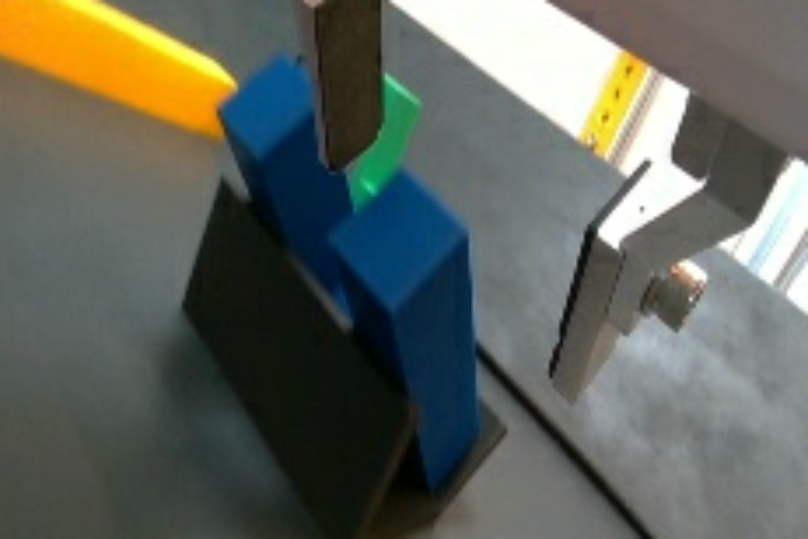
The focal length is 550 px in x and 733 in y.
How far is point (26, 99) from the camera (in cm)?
29.7
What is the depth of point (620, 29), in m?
0.068
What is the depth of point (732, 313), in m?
0.414
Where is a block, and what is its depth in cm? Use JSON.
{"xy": [404, 257], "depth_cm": 15.6}
